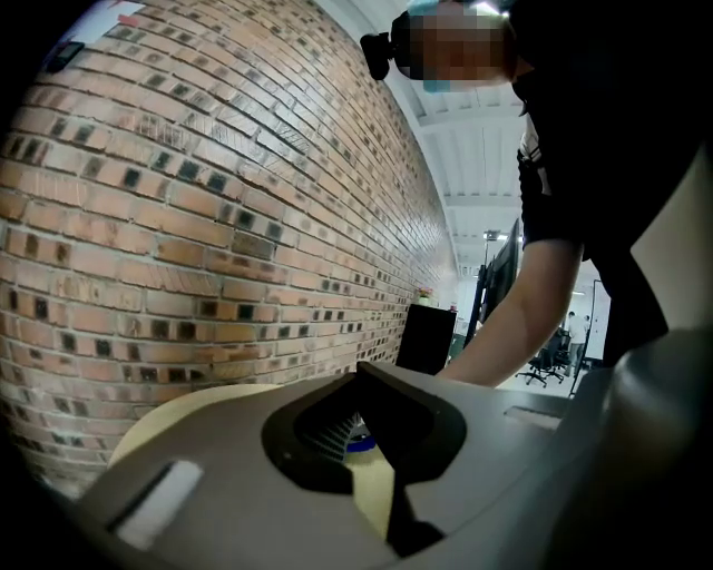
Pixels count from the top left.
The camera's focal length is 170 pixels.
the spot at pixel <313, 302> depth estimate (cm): 60.5
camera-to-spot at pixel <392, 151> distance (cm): 90.2
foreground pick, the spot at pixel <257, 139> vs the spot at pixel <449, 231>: spot at pixel <257, 139>
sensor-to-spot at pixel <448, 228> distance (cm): 284.3
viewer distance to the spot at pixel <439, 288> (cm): 275.2
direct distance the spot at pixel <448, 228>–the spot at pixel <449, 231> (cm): 19.0
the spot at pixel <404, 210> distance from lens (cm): 114.4
